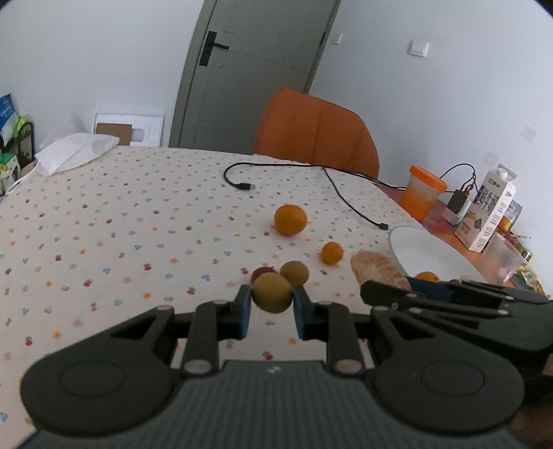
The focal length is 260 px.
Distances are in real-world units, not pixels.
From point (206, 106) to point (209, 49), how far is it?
0.386 m

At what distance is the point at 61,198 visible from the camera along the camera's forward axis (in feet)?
0.746

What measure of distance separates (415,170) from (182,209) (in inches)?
19.37

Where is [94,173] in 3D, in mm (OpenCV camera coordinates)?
(-253, -81, 293)

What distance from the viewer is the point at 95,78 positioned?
105.4cm

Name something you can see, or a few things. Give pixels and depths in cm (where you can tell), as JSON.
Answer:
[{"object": "white cloth", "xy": [74, 152], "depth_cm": 27.5}, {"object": "orange-lidded cup", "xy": [422, 192], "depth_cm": 50.5}, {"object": "milk carton", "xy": [487, 211], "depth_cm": 45.7}, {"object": "black cable", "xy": [276, 164]}, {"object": "yellow-green round fruit", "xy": [271, 292], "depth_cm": 14.6}, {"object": "orange chair", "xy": [316, 133], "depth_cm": 79.8}]

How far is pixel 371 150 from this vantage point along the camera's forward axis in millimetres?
828

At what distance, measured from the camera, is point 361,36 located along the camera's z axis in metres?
1.160

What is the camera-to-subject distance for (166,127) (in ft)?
4.781

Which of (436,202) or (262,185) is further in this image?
(436,202)

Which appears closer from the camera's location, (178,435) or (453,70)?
(178,435)

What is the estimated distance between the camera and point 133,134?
4.450 ft

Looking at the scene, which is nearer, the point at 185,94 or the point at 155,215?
the point at 155,215

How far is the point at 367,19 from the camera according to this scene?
108.1 cm

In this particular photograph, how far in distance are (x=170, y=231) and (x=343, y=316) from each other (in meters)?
0.209

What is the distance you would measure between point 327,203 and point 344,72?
4.405 ft

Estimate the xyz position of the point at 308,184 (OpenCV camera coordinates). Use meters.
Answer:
(0.067, -0.087, 0.477)

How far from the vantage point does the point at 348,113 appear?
820 mm
